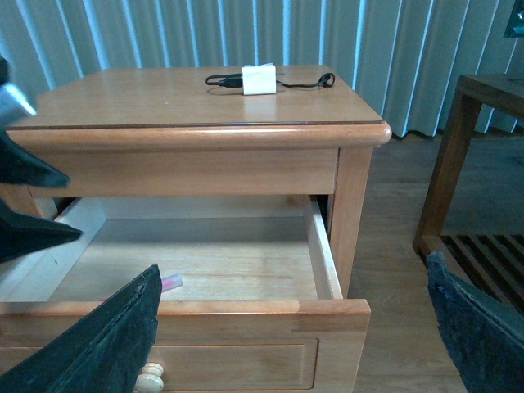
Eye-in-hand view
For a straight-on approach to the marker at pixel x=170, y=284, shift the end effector 4.9 inches left and 8.9 inches down.
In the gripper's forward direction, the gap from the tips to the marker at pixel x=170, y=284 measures 8.8 inches.
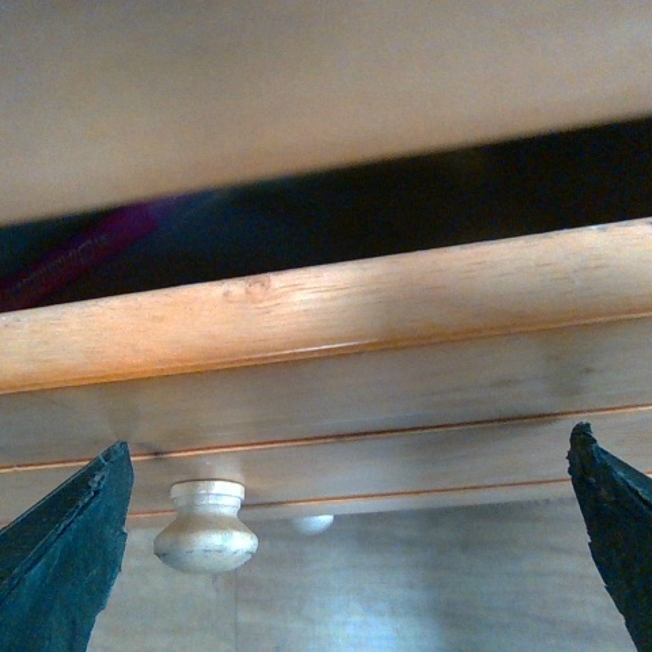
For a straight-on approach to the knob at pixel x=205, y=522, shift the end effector 1.1 inches left and 0.7 inches down.
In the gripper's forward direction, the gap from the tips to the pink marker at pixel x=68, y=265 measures 5.1 inches.
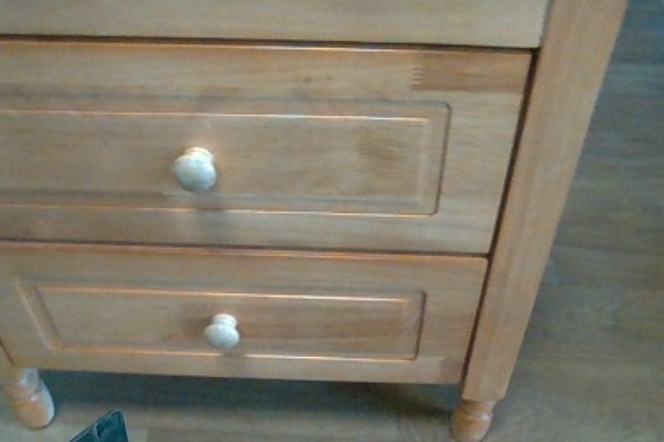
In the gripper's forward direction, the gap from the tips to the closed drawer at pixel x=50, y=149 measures 12.1 inches.
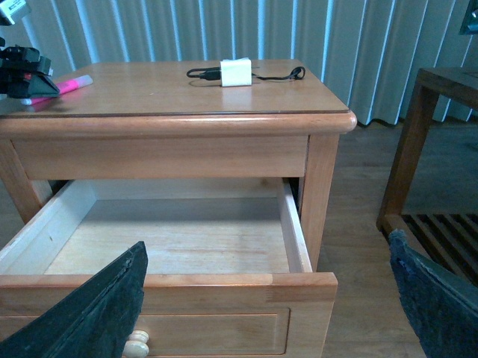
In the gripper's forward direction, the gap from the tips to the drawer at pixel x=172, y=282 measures 4.0 inches.
